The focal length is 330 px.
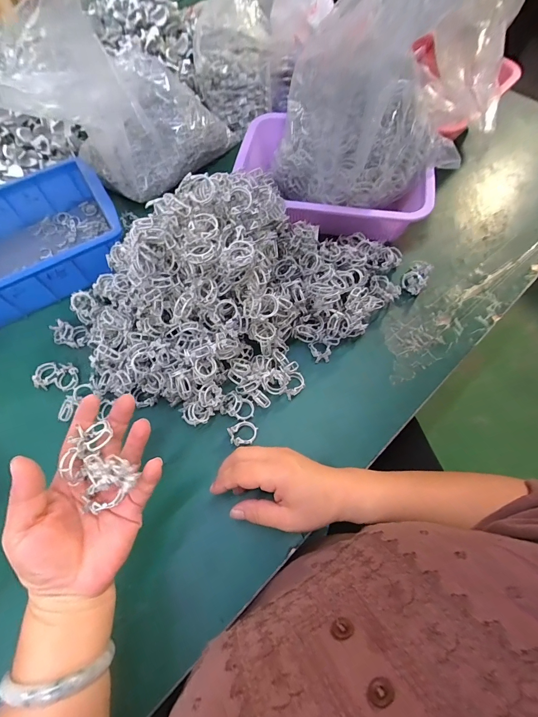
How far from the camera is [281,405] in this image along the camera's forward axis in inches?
15.30

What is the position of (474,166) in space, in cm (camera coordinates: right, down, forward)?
(33.4, -31.1, 54.0)

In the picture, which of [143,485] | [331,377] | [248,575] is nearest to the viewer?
[143,485]

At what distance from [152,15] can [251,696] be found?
90.9 cm

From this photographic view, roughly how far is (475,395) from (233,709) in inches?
55.18

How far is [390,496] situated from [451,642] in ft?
0.44

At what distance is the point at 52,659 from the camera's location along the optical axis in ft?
0.72

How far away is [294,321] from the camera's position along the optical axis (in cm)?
40.0

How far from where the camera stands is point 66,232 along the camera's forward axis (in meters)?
0.50

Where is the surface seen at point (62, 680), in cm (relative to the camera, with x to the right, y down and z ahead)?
(-13.3, 20.8, 21.5)

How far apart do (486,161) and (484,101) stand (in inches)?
5.08

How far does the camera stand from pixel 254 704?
7.06 inches

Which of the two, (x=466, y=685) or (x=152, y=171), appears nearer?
(x=466, y=685)

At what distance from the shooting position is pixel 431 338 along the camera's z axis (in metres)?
0.42

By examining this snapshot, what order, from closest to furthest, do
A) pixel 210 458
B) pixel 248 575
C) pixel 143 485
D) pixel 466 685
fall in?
pixel 466 685 < pixel 143 485 < pixel 248 575 < pixel 210 458

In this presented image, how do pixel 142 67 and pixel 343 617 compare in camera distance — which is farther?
pixel 142 67

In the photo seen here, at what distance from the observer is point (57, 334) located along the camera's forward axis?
16.78 inches

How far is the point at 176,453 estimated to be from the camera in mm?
364

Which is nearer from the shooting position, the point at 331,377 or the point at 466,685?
the point at 466,685

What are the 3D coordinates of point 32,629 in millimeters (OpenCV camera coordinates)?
(-161, 185, 226)

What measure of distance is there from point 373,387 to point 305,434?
0.10 meters

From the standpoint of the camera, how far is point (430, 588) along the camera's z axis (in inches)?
8.22

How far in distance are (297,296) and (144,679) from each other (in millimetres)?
387
